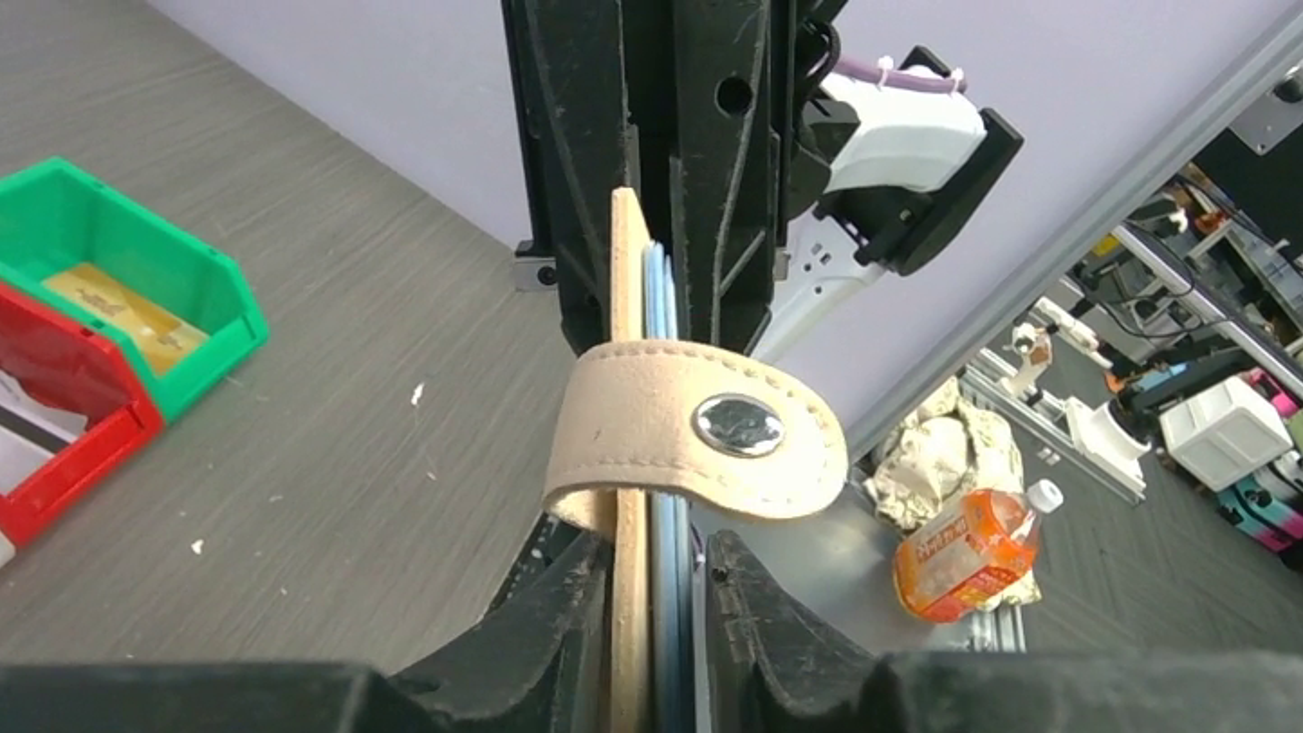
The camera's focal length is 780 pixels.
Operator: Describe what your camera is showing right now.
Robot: My gripper is holding thin tan and blue pieces with a beige strap around them, in front of a black gripper, with green and red bins on a grey wood-grain surface to the left and a bottle of orange drink and lab clutter to the right.
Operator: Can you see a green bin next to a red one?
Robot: Yes, on the left.
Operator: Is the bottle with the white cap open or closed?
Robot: Closed
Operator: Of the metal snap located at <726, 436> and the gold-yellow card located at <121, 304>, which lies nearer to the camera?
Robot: the metal snap
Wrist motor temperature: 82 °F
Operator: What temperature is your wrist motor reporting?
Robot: My wrist motor is reporting 82 °F.
